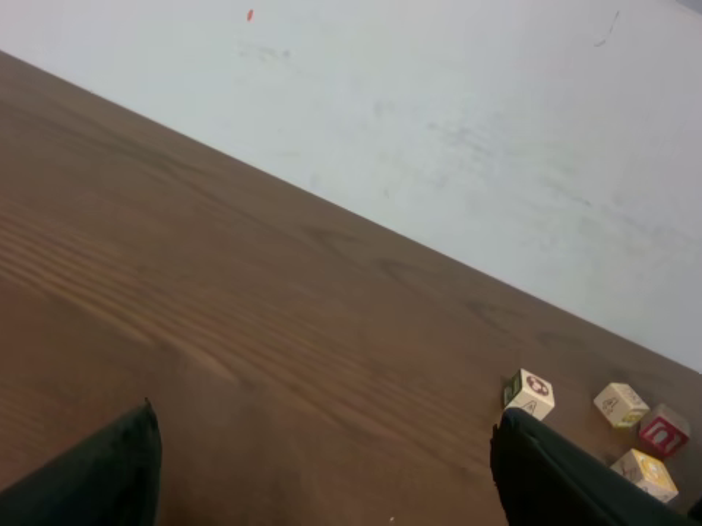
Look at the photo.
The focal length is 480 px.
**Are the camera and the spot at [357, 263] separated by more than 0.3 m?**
Yes

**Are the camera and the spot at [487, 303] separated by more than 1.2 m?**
No

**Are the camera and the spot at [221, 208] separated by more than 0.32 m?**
Yes

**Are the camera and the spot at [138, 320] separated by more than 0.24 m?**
Yes

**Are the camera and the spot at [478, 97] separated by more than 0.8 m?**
No

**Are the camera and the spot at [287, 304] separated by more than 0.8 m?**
No

